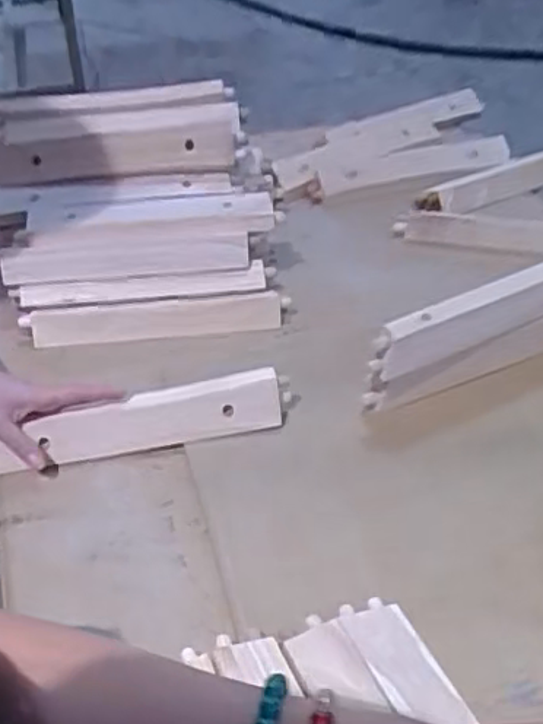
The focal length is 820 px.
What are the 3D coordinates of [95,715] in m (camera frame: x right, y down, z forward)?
(-0.076, 0.153, 0.331)

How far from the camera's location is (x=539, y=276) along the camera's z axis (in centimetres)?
77.2

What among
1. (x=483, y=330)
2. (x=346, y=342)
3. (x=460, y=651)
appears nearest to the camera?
(x=460, y=651)

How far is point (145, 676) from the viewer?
0.341 meters

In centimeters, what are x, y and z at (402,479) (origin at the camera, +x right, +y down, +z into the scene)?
(10.8, 10.0, 68.7)

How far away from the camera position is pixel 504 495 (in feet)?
2.198

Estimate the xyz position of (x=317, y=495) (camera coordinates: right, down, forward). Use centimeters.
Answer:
(3.7, 11.1, 66.7)

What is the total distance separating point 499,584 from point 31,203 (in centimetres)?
56.4

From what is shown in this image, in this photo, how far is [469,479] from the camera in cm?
68.4

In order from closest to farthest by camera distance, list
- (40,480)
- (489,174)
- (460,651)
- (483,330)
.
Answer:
(460,651), (40,480), (483,330), (489,174)

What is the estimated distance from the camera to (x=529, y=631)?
1.872ft

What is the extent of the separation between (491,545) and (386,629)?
0.131 meters

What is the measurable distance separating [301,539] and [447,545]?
112mm

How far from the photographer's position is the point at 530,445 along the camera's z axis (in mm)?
718

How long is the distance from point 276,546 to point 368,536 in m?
0.073

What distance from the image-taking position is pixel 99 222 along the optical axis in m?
0.843

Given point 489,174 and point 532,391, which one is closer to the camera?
point 532,391

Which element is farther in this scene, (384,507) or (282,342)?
(282,342)

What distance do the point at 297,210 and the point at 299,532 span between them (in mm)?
477

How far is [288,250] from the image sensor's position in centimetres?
96.0

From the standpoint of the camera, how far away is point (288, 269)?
95.0 cm

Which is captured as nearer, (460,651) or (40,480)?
(460,651)

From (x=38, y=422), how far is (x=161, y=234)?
26.0 centimetres
